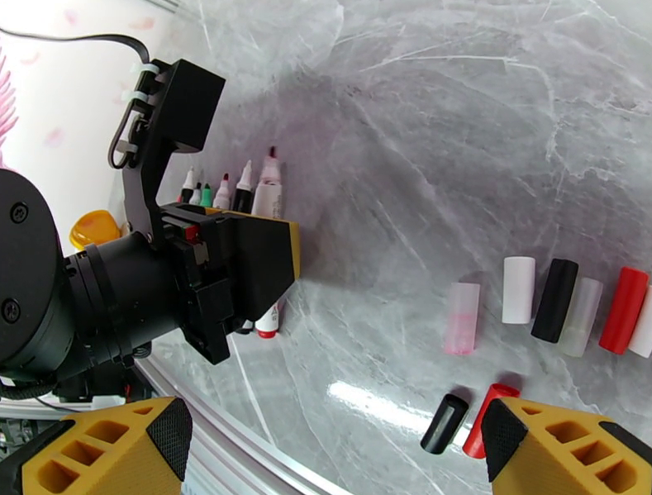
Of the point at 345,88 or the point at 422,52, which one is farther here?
the point at 345,88

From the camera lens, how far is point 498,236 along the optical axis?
16.4 centimetres

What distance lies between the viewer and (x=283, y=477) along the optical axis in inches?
9.21

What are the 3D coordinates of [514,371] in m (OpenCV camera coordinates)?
(0.094, 0.062, 0.148)

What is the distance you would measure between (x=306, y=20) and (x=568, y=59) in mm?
245

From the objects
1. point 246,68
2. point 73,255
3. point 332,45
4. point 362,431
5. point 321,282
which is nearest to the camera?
point 73,255

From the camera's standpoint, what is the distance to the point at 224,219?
0.565 ft

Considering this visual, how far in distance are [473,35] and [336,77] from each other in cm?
11.2

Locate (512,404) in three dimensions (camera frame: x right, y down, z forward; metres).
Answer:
(0.051, 0.043, 0.079)

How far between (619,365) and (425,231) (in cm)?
13.3

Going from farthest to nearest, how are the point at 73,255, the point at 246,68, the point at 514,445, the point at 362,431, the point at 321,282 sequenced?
1. the point at 246,68
2. the point at 321,282
3. the point at 362,431
4. the point at 73,255
5. the point at 514,445

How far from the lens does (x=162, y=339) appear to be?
373mm

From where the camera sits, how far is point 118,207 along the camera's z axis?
553 mm

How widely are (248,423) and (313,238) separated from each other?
6.49 inches

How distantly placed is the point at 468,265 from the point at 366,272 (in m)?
0.064

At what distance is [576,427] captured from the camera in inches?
2.40

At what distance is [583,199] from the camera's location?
13.5cm

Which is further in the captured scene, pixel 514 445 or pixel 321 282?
pixel 321 282

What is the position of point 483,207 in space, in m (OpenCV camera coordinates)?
(0.083, -0.021, 0.171)

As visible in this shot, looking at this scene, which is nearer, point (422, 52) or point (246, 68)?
point (422, 52)

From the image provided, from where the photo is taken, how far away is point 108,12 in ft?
1.734

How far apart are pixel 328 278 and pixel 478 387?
11.7cm

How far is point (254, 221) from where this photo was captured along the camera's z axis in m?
0.180
